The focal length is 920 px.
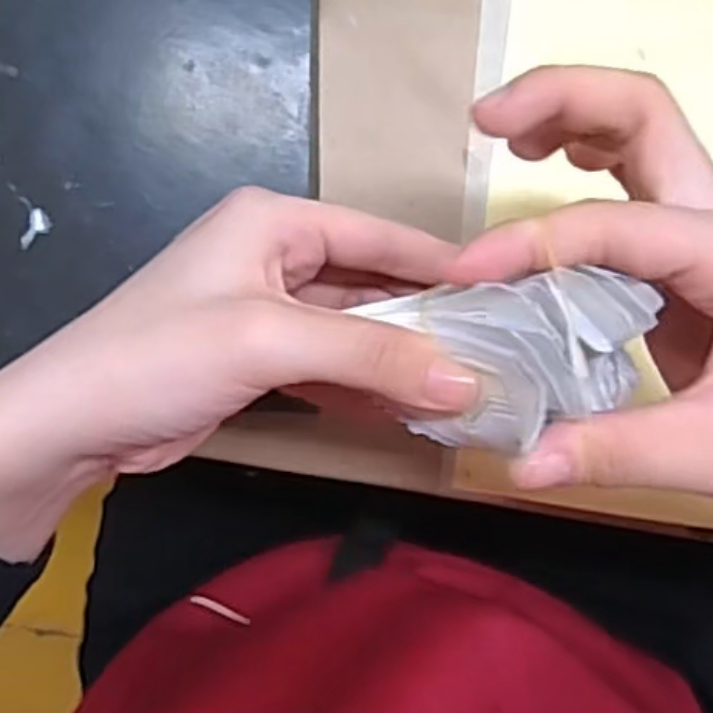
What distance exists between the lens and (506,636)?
366 millimetres

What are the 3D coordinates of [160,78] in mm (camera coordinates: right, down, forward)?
(-71, -101, 317)

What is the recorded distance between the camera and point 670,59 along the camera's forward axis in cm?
34.6

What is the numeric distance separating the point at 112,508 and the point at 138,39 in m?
0.332

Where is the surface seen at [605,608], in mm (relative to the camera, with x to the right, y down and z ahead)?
(136, 136, 545)

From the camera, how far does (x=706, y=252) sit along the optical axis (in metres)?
0.225

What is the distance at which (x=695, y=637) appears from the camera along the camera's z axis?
535mm

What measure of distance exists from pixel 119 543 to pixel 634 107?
42.8 centimetres

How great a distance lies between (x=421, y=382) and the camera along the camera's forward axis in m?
0.243

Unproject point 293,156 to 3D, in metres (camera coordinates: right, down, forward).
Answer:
(-0.023, -0.072, 0.322)

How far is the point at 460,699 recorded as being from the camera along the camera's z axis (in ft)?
1.084

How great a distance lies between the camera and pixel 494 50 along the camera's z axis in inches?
13.50

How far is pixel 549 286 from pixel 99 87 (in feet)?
0.605

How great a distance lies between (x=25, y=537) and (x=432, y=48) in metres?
0.224

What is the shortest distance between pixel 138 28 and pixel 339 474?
0.601 feet

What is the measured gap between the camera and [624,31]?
0.343 metres

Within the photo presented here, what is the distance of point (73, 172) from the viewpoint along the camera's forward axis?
0.319 meters
